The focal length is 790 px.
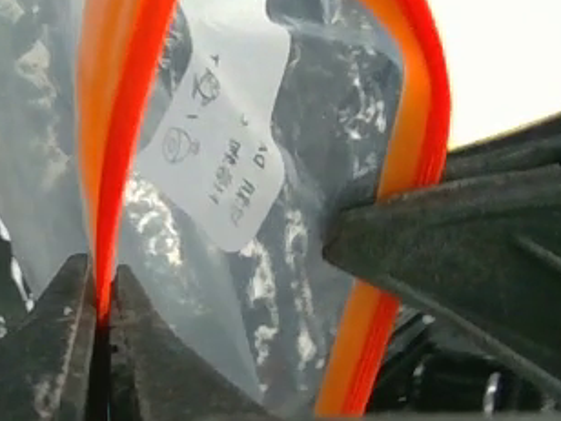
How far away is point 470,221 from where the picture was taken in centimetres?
16.6

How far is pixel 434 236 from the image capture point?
0.551ft

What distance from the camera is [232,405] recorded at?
3.14 inches

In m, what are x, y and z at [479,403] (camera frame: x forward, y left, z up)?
(0.572, -0.129, -0.129)

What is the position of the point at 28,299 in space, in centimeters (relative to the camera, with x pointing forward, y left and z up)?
(34.5, 11.4, -4.1)

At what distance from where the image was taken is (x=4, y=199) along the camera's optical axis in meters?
0.334

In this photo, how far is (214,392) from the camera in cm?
8.5

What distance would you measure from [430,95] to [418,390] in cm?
45.8

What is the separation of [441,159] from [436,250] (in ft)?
0.063

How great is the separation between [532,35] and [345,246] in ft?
1.499

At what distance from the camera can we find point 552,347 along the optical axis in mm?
178

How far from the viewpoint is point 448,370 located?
58.5cm

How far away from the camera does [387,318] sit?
18.4cm

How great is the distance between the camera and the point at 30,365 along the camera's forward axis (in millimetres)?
88

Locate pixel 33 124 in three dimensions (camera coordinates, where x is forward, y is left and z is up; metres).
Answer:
(0.344, 0.112, 0.039)
